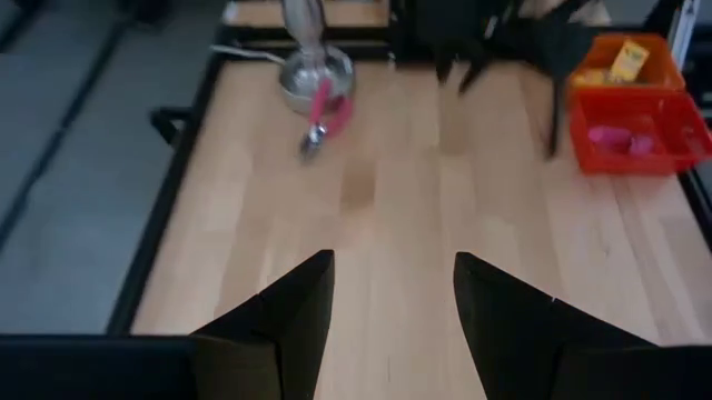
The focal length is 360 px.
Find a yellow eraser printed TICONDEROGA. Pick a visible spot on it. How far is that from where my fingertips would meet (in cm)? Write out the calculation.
Where the fingertips would meet: pixel (392, 266), depth ≈ 11.0 cm
Yellow eraser printed TICONDEROGA: pixel (634, 53), depth ≈ 55.8 cm
Forward = object depth − fingertip depth = 55.8 − 11.0 = 44.8 cm
Right of the fingertips ≈ 42.1 cm
Down from the fingertips ≈ -25.4 cm
Total distance = √(forward² + right² + down²) = √(44.8² + 42.1² + (-25.4)²) = 66.5 cm
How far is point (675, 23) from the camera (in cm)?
53.6
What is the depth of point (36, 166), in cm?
171.9
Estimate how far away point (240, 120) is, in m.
0.599
